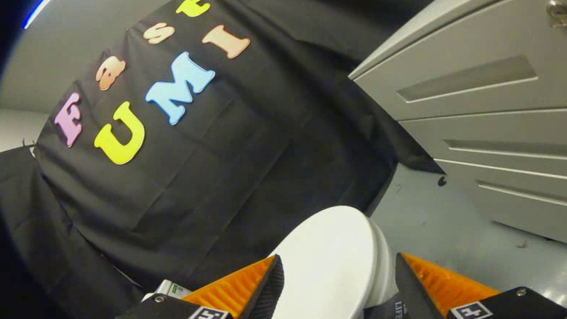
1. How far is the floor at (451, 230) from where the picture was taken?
0.538 meters
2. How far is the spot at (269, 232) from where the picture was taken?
1.068 meters
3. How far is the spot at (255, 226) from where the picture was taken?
1.071 meters
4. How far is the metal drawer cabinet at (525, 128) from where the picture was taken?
0.146 meters
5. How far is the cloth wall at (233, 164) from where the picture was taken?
1.106 meters
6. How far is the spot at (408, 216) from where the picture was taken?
0.745 meters
